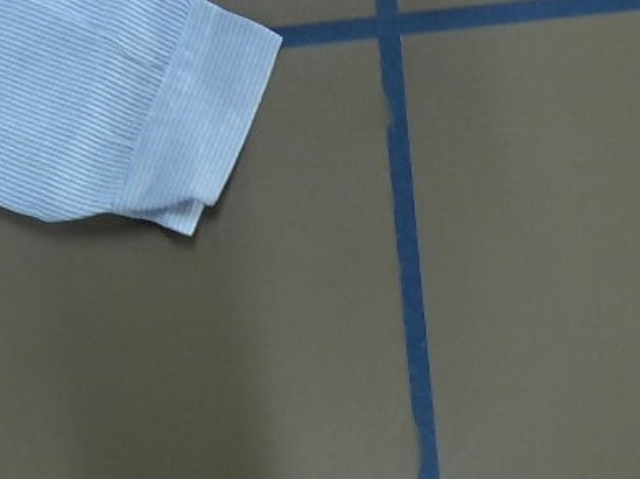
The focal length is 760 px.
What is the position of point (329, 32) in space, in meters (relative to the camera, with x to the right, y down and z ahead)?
(0.004, -0.096, 0.355)

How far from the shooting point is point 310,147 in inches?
13.92

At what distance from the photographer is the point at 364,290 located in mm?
352

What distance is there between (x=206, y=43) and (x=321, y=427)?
0.185m

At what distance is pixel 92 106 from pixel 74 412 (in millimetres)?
143

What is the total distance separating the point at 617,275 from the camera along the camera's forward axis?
35.2 centimetres

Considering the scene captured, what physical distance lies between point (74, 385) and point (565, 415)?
8.94 inches

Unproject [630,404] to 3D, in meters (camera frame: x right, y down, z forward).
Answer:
(0.141, 0.075, 0.350)

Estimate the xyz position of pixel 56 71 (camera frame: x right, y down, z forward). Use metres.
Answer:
(-0.123, -0.078, 0.353)

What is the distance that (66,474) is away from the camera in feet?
1.146

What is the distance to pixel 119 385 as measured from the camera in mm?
350

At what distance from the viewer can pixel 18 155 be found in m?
0.347

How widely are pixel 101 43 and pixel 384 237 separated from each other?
15.9cm

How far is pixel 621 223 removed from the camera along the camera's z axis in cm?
35.2

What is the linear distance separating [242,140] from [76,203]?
0.081m

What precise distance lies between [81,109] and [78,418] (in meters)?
0.144

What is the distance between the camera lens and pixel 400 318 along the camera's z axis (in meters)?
0.351

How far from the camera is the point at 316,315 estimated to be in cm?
35.1
